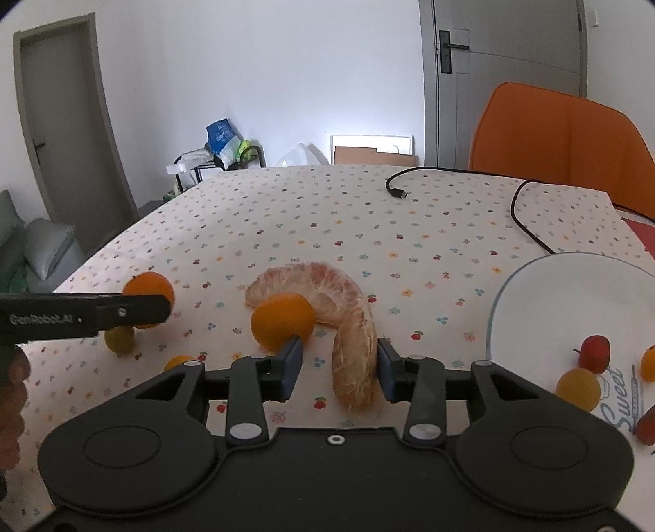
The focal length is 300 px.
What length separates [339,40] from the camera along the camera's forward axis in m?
1.255

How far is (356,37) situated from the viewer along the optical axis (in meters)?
1.224

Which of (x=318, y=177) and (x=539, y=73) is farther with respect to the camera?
(x=539, y=73)

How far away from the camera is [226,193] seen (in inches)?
16.90

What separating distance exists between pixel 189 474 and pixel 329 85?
5.693ft

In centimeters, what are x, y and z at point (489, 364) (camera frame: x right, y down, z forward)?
(4.8, 2.9, 8.5)

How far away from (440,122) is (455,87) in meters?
0.210

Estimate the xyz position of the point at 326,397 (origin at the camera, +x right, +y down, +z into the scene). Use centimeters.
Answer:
(-0.6, 6.8, 15.5)

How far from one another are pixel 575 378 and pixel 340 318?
145 millimetres

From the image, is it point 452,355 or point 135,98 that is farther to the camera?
point 135,98

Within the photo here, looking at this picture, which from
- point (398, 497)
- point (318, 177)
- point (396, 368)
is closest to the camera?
point (398, 497)

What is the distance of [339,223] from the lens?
1.012ft

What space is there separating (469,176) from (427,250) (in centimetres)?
21.4

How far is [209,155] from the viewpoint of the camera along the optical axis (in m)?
1.739

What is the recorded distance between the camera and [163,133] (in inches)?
74.56

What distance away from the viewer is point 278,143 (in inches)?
67.78

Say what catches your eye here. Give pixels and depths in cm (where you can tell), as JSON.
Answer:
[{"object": "small orange fruit", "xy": [178, 362]}, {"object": "white plate", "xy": [573, 295], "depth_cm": 16.4}, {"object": "yellow-green fruit", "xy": [120, 339], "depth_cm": 18.0}, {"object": "smaller orange", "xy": [283, 321], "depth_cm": 16.8}, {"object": "curved peeled pomelo segment", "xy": [352, 327]}]

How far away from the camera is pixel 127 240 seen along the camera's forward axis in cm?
34.3
